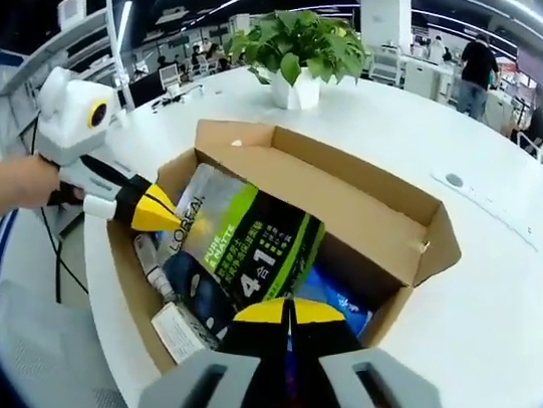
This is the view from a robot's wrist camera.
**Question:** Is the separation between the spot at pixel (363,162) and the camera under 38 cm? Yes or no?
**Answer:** Yes

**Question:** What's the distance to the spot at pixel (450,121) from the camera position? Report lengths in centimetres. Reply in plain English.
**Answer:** Seen from the camera, the spot at pixel (450,121) lies at a depth of 47.5 cm.

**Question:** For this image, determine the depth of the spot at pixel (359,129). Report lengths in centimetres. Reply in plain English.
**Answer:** The distance from the camera to the spot at pixel (359,129) is 44.1 cm.

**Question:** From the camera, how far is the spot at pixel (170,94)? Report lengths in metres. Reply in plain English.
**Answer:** Seen from the camera, the spot at pixel (170,94) lies at a depth of 0.969 m.

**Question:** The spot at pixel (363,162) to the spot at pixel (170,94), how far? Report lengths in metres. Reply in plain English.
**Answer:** The vector from the spot at pixel (363,162) to the spot at pixel (170,94) has a length of 1.134 m.

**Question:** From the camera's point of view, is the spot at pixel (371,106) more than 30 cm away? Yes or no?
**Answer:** Yes

